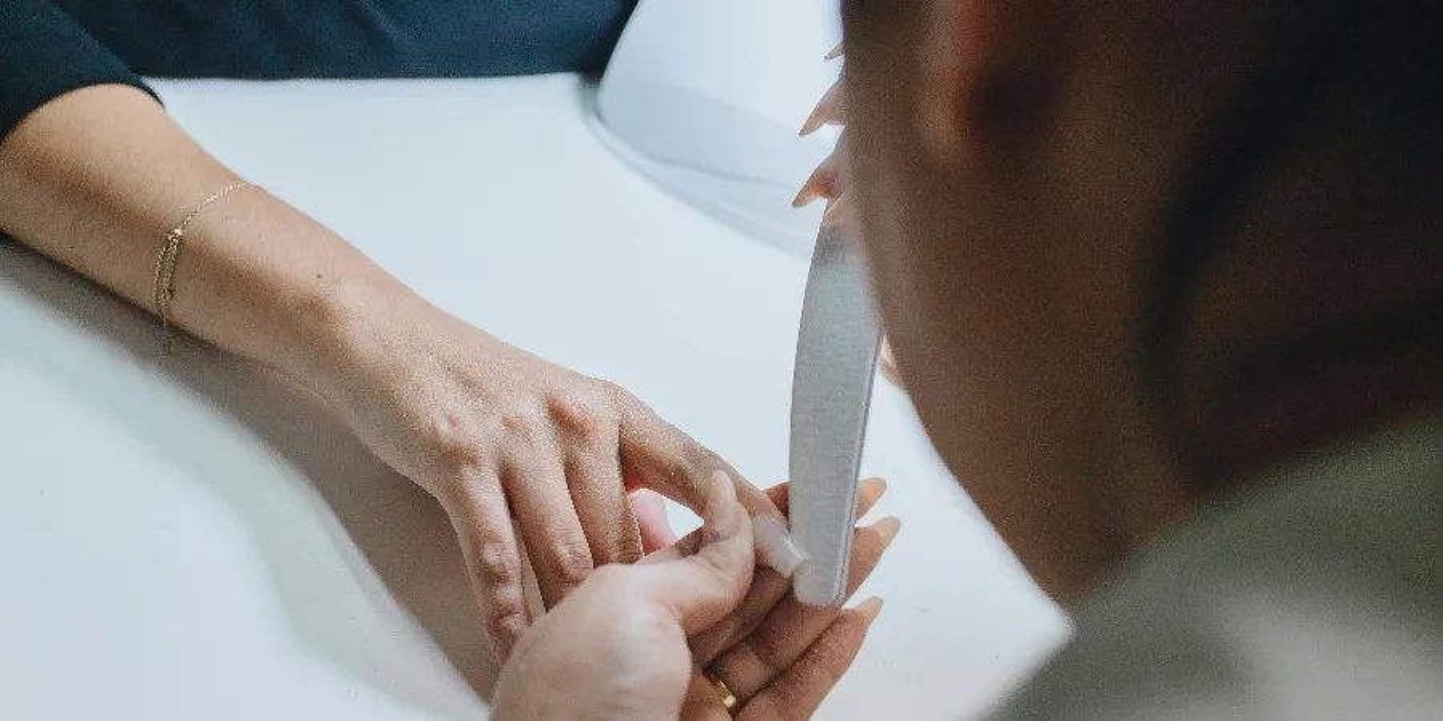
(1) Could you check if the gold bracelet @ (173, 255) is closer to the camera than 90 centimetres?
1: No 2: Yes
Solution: 2
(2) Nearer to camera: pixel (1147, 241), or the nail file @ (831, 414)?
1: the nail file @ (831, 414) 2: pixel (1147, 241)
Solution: 2
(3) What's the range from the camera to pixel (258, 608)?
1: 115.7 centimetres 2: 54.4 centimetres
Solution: 2
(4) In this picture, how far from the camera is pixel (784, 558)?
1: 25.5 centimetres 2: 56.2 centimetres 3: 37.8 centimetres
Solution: 2
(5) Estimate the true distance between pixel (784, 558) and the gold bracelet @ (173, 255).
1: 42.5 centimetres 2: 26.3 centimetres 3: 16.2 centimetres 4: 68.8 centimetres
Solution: 2
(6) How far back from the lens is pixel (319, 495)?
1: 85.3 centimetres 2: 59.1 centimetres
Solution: 2
